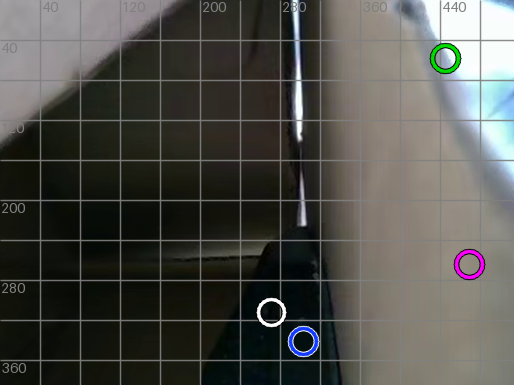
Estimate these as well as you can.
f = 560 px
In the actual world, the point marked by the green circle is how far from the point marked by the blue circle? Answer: Roughly 36 mm in a straight line.
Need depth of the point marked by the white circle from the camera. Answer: It's about 70 mm away.
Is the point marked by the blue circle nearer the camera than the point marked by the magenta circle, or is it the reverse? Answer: Going with the point marked by the magenta circle.
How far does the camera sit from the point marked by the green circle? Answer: The depth is 51 mm.
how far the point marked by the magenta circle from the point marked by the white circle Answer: That's roughly 32 mm.
